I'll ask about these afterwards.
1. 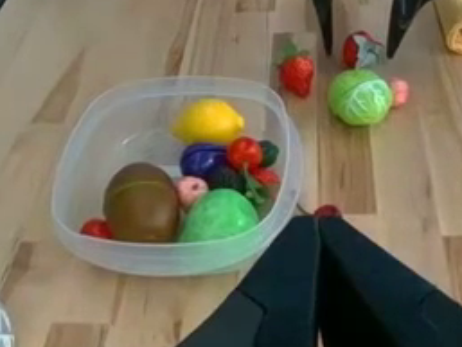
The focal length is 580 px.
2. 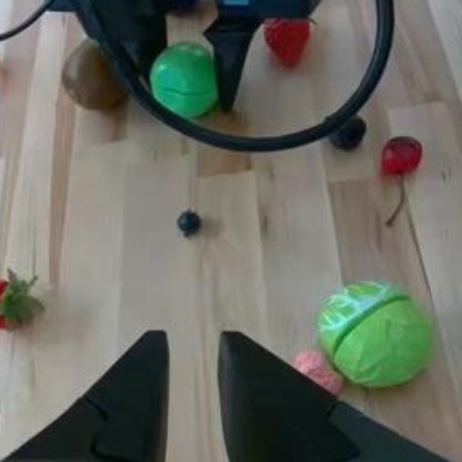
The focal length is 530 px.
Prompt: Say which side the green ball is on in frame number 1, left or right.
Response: Right.

